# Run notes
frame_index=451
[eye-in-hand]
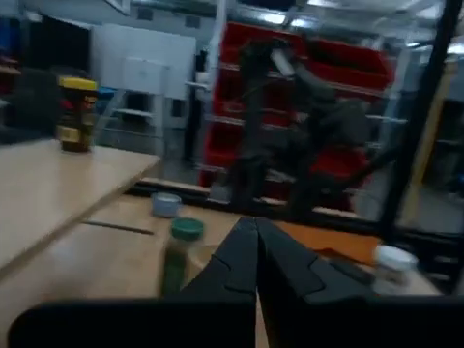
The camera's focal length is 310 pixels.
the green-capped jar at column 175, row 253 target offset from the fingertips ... left 0.075 m / down 0.160 m / forward 0.228 m
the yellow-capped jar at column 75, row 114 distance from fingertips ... 0.444 m
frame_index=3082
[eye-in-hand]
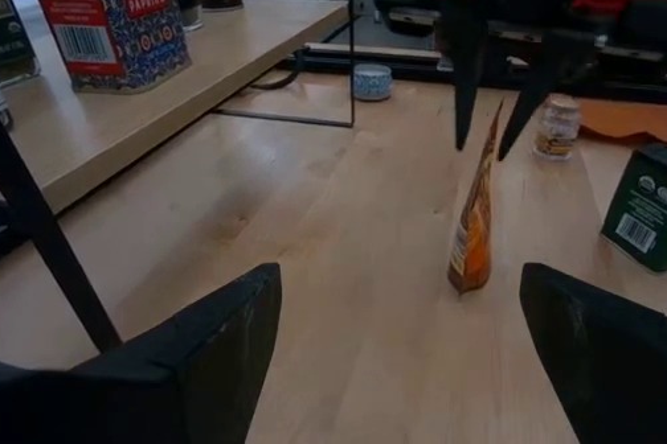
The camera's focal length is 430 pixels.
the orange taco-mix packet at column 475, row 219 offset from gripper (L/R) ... right 0.062 m
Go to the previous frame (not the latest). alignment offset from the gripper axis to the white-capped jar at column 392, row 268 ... right 0.196 m / down 0.185 m
